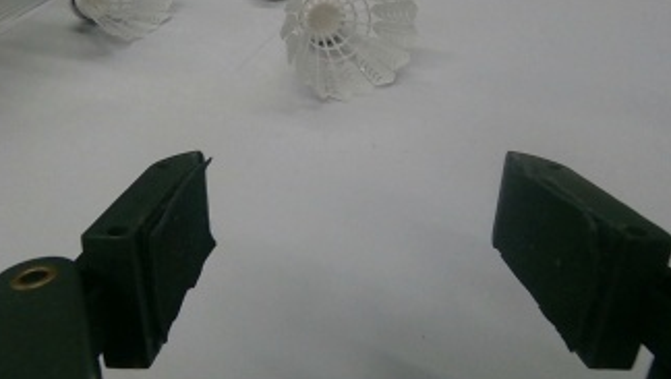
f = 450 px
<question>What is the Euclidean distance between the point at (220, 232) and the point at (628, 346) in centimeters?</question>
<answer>13.1 cm</answer>
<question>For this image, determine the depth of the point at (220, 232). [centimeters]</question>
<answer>16.9 cm</answer>
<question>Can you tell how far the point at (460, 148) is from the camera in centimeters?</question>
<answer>18.6 cm</answer>
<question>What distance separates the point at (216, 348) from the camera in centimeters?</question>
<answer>13.7 cm</answer>
